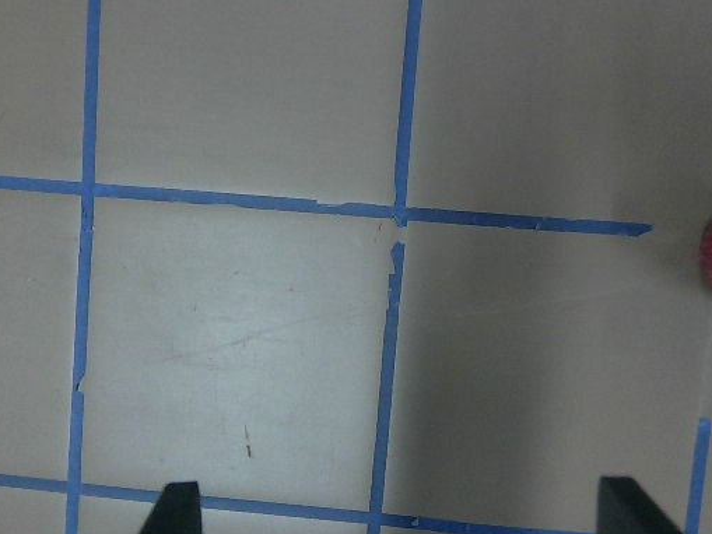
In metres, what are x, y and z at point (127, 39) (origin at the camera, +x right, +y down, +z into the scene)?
(-0.168, -0.168, 0.472)

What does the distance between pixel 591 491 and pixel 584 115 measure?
281 mm

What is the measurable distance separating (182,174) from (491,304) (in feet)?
0.821

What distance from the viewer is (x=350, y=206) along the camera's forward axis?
1.573ft

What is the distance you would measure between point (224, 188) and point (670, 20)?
343 millimetres

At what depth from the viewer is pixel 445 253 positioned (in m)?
0.480

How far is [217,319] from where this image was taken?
49.2cm

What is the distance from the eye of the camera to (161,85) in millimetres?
475

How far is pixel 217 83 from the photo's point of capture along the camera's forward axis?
1.554ft

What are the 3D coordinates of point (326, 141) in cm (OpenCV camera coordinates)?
(-2.2, -9.2, 47.5)

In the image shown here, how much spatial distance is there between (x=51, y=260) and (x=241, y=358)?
164 millimetres

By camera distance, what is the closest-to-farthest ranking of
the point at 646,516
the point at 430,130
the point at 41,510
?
1. the point at 646,516
2. the point at 430,130
3. the point at 41,510

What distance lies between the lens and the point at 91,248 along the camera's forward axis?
490mm

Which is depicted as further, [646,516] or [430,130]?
[430,130]

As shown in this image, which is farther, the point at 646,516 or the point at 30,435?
the point at 30,435

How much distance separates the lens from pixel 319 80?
47.1 cm

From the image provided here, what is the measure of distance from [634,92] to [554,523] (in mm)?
326

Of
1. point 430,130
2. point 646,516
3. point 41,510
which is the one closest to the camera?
point 646,516

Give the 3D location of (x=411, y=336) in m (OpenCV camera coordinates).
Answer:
(0.042, 0.052, 0.487)

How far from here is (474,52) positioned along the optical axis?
465 mm

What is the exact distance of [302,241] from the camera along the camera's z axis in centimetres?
48.3

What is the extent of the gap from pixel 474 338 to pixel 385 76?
8.07 inches
